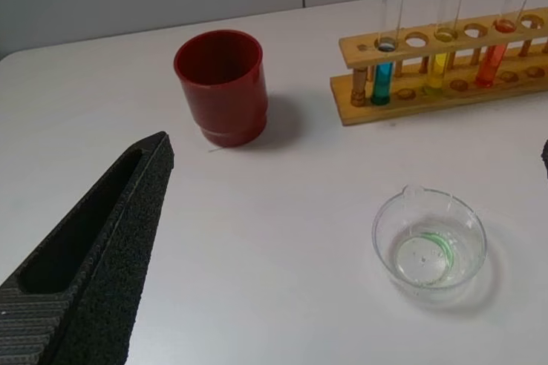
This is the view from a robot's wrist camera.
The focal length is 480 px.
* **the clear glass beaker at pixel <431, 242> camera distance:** 40.9 centimeters
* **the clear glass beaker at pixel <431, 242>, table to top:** 1.7 centimeters
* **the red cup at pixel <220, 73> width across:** 7.5 centimeters
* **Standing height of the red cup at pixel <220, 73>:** 8.1 centimeters
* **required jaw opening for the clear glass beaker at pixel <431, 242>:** 9.3 centimeters
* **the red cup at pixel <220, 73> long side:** 11.2 centimeters
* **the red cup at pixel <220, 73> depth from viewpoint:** 49.7 centimeters
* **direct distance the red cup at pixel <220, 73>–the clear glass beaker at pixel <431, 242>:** 27.1 centimeters
